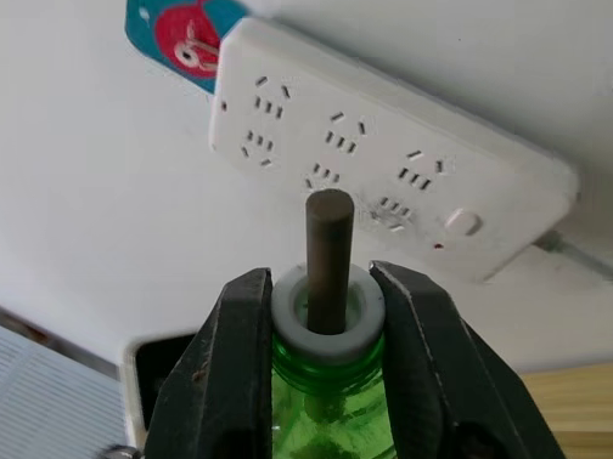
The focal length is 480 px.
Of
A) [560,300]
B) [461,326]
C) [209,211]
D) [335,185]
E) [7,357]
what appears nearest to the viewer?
[461,326]

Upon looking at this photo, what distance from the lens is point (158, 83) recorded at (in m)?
0.315

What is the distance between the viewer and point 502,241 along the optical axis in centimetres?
25.7

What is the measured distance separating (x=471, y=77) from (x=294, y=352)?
7.73 inches

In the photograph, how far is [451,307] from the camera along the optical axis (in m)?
0.081

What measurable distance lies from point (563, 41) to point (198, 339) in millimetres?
208

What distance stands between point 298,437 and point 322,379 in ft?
0.063

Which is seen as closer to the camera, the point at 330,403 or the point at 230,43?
the point at 330,403

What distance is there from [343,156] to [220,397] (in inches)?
8.08

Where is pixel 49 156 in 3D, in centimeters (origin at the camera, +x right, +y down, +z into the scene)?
(-25.1, -7.2, 45.0)

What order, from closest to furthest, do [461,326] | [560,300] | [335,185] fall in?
[461,326], [335,185], [560,300]

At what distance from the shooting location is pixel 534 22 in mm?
205

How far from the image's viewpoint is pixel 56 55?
0.329 metres

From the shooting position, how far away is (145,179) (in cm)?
42.9

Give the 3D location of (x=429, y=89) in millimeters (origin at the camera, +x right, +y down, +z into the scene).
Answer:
(63, -71, 245)

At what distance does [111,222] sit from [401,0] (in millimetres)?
412

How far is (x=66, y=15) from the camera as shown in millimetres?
293

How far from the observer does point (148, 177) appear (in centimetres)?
42.4

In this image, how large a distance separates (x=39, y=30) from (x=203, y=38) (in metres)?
0.133

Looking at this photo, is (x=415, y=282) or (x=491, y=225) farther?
(x=491, y=225)

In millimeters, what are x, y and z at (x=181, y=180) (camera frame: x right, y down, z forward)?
(-108, -42, 407)

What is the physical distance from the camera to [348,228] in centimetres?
7.7

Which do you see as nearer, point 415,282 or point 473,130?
point 415,282
